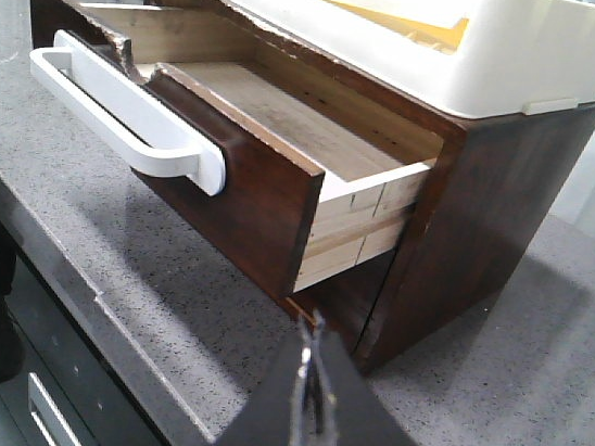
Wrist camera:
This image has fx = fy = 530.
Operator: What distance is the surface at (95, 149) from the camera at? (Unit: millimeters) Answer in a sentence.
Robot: The distance between the lens and the surface at (95, 149) is 613 mm.
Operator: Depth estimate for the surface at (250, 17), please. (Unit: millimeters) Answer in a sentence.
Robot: Measured from the camera, the surface at (250, 17) is 396 mm away.
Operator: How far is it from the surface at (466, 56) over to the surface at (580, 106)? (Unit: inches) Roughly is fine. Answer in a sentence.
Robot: Between the surface at (466, 56) and the surface at (580, 106), the distance is 8 in.
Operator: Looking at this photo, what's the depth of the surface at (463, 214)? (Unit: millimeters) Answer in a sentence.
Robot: The surface at (463, 214) has a depth from the camera of 360 mm.
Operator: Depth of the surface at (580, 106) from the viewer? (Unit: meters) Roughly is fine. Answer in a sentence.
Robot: The distance from the camera to the surface at (580, 106) is 0.43 m.
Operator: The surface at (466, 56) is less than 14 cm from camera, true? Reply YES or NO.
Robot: NO
